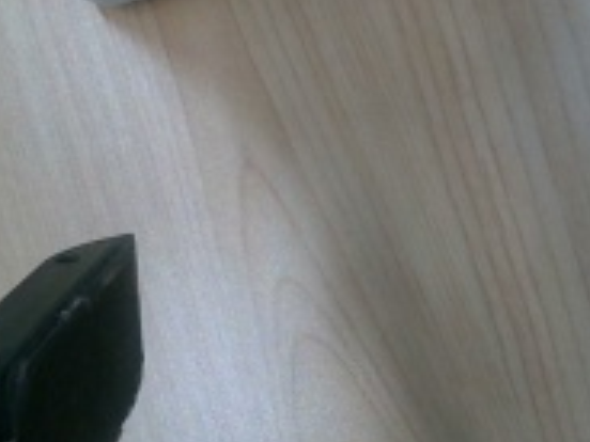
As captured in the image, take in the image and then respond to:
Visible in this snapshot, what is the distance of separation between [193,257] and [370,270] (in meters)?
0.044

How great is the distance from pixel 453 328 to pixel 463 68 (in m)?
0.063

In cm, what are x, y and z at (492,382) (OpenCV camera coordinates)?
(4.7, 3.9, 16.2)

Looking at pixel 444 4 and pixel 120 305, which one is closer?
pixel 120 305

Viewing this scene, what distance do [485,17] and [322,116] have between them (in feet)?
0.152

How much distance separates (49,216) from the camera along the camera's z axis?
7.13 inches

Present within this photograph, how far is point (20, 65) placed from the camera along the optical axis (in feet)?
0.609

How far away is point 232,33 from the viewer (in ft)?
0.585

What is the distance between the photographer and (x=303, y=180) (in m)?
0.172

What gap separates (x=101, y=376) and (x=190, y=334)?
8.7 centimetres

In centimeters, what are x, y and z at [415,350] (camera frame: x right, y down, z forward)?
(2.9, 3.1, 16.5)

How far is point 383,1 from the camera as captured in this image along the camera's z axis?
0.173 m

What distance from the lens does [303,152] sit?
17.3cm

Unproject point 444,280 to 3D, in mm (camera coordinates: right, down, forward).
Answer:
(36, 14, 166)

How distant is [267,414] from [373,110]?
7.9 cm

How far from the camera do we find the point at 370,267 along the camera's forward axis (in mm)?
168

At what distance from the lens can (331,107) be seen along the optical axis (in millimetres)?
173

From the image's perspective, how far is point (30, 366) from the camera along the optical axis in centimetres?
6.9

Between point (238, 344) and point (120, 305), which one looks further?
point (238, 344)

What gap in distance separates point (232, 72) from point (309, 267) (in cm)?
5.3
